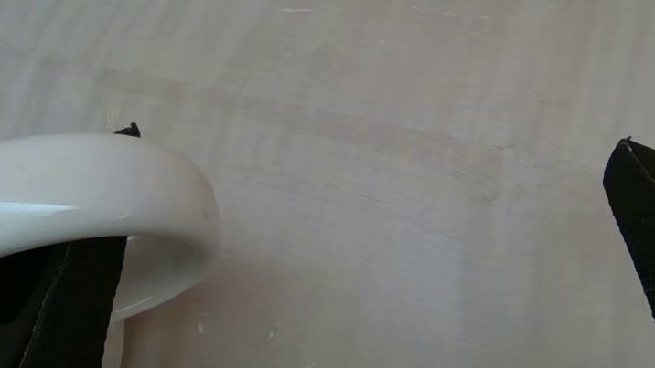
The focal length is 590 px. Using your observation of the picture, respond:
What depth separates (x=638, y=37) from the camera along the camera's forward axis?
0.535ft

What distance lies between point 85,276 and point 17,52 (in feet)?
0.400

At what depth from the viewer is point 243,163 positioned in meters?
0.162

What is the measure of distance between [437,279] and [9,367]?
10.4 centimetres

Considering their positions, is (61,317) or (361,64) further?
(361,64)

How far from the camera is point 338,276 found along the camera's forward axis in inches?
5.94

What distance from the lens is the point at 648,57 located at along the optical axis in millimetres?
161

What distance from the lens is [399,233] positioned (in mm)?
153

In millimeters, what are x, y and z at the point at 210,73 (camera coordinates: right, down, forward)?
(-34, -32, 170)

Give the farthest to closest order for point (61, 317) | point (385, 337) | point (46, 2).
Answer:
1. point (46, 2)
2. point (385, 337)
3. point (61, 317)

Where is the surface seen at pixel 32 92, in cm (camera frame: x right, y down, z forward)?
(-8.6, -2.7, 17.2)

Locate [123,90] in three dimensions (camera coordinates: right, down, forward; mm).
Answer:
(-59, -27, 170)

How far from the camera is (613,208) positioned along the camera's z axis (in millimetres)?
109

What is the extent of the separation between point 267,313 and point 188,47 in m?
0.080

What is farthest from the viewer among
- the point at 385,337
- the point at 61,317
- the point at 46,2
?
the point at 46,2

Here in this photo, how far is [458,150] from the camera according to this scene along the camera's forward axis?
0.158 metres

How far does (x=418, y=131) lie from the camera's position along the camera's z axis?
161 millimetres

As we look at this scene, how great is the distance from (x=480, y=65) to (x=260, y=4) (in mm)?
67

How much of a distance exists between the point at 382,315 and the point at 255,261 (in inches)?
1.40

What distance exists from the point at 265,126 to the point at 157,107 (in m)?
0.032

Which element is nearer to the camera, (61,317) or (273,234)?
(61,317)

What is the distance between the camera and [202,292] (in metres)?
0.154
